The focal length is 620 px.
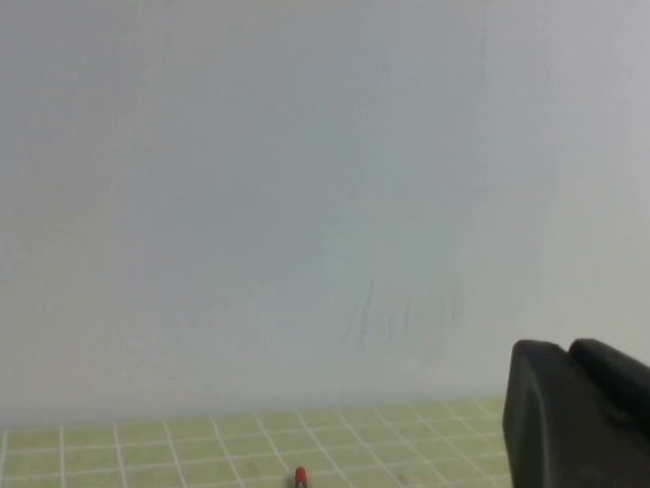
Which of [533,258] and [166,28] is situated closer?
[166,28]

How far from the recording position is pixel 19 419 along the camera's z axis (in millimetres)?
588

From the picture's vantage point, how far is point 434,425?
69.7 centimetres

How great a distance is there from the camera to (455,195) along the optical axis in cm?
71.3

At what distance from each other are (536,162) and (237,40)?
14.82 inches

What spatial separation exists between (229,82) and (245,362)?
287mm

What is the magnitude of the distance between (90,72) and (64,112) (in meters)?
0.041

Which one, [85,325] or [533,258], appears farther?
[533,258]

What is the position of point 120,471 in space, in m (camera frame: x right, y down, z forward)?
(-0.177, 0.197, 0.541)

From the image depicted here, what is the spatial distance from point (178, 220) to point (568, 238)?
18.92 inches

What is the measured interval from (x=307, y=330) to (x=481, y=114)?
0.307 m

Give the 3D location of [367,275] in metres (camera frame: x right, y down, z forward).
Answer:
(0.047, 0.035, 0.694)

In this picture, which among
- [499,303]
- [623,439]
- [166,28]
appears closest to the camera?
[623,439]

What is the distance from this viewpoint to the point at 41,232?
557mm

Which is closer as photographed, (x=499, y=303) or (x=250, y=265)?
(x=250, y=265)

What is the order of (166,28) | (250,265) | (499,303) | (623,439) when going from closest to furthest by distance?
(623,439) < (166,28) < (250,265) < (499,303)

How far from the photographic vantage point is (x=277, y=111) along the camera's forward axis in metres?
0.616

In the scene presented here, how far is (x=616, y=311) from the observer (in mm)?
847

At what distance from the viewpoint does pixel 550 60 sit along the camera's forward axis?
71.9 cm

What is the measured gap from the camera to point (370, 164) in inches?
26.22

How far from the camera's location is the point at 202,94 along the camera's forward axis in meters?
0.586

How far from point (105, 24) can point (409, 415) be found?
1.662ft

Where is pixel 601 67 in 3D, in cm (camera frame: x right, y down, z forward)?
(32.4, -20.7, 74.7)
